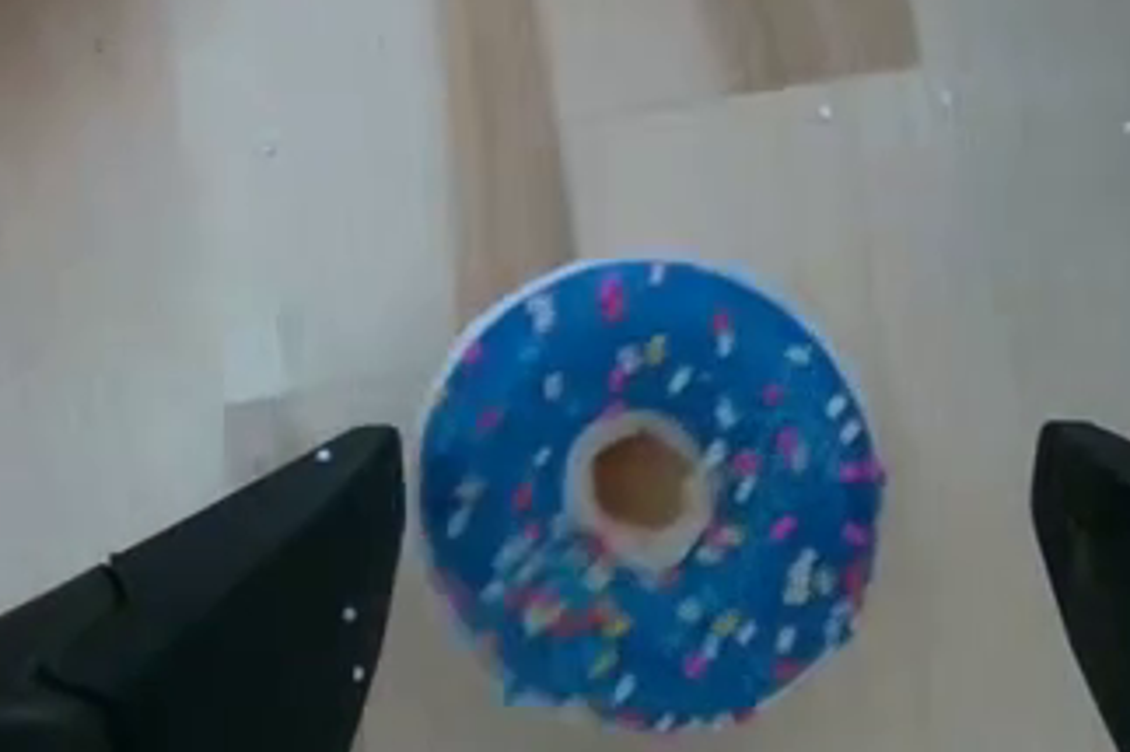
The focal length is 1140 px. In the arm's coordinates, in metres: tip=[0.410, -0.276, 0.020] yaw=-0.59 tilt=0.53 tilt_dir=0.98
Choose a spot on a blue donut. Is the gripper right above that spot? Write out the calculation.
Blue donut: at (648, 484)
Spot straight below the gripper: (727, 483)
Offset right in the picture ≈ -0.007 m
Offset up in the picture ≈ 0.000 m
Picture right, in the arm's axes = (cos(yaw), sin(yaw)) = (cos(-0.59), sin(-0.59)) = (0.831, -0.556)
Picture up, in the arm's axes = (-sin(yaw), cos(yaw)) = (0.556, 0.831)
Move = offset right × picture right + offset up × picture up = -0.007 × (0.831, -0.556) + 0.000 × (0.556, 0.831) = (-0.006, 0.004) m
New position = tip + move = (0.410, -0.276) + (-0.006, 0.004) = (0.404, -0.272) m
Length of the move = √((-0.006)² + 0.004²) = 0.007 m
Lined up (within 0.02 m)? 0.007 < 0.02, so yes
